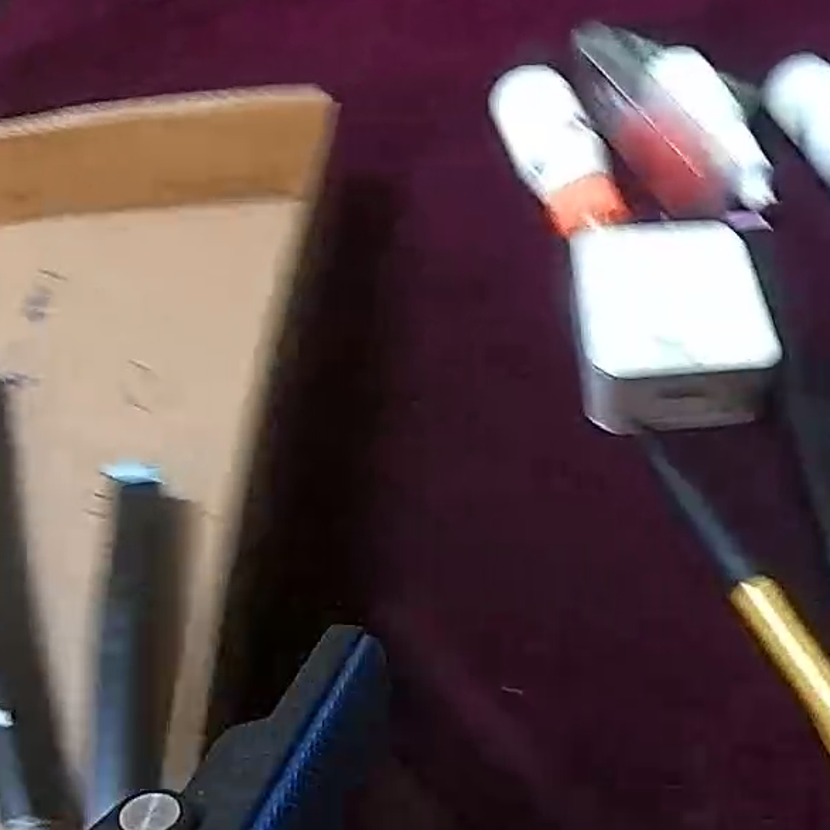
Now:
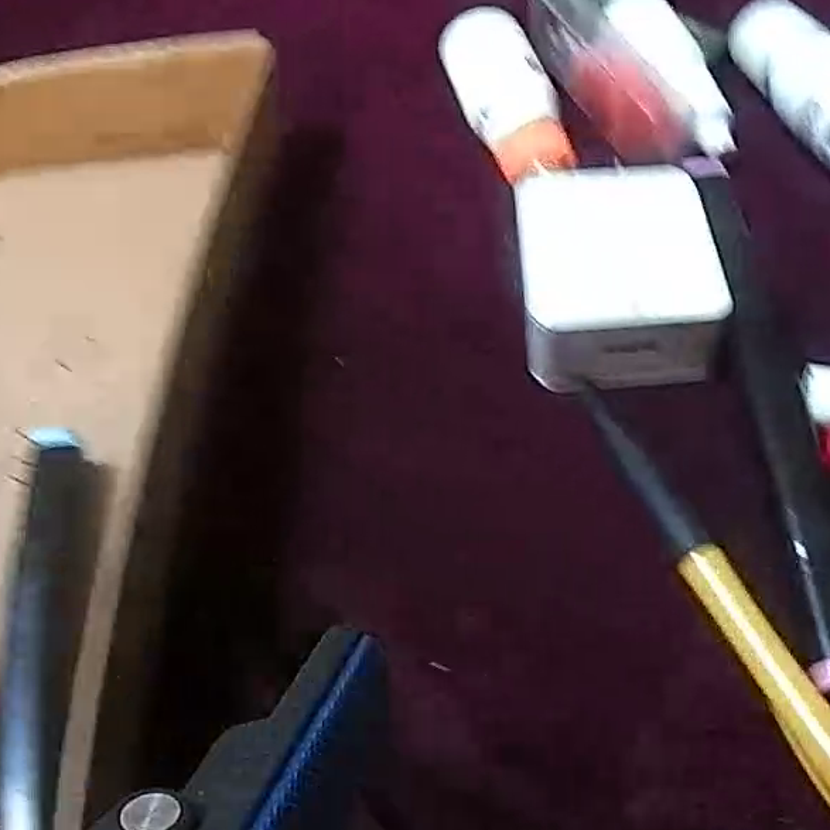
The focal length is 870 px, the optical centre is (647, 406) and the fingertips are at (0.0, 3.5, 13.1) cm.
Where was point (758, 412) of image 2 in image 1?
[803, 452]
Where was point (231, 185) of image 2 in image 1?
[302, 234]
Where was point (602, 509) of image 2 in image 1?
[659, 545]
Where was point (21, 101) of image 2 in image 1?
[84, 144]
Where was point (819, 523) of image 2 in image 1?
out of view
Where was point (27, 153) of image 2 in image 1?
[89, 195]
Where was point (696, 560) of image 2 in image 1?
[747, 590]
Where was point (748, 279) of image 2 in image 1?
[789, 327]
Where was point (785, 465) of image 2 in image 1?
[828, 502]
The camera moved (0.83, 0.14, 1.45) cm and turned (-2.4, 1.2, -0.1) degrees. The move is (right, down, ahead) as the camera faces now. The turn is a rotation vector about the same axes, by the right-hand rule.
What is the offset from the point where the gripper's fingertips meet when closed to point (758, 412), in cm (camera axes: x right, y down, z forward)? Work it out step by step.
Match in image 1: (803, 452)
Lens distortion: small
With the camera's turn undone = (803, 452) rotated by (2.4, -1.2, 0.1) degrees = (784, 416)
Shift in x = 784 − 758 = 26 px
Pixels from centre = 784 − 647 = 137 px
Depth = (focal length × move right − pixels from centre × move ahead) ÷ shift = (870 × 0.83 − 137 × 1.45) ÷ 26 = (722.1 − 198.65) ÷ 26 = 523.45 ÷ 26 = 20.1 cm
Right of the camera = (x − centre x) × depth ÷ focal length = (758 − 647) × 20.1 ÷ 870 = 2.6 cm
Down from the camera = (y − centre y) × depth ÷ focal length = (412 − 406) × 20.1 ÷ 870 = 0.1 cm
Offset = (right, down, depth) − fingertips = (2.6, 0.1, 20.1) − (0.0, 3.5, 13.1) = (2.6, -3.4, 7.0) cm
Would the fingertips close on that exact spot? no
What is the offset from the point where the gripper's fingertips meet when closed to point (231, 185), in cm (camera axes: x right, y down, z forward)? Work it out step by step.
Match in image 1: (302, 234)
Lens distortion: too large to triangulate
Estimated depth ≈ 18.9 cm
Right of the camera ≈ -10.1 cm
Down from the camera ≈ -5.3 cm
Offset = (right, down, depth) − fingertips = (-10.1, -5.3, 18.9) − (0.0, 3.5, 13.1) = (-10.1, -8.8, 5.8) cm
Would the fingertips close on that exact spot? no
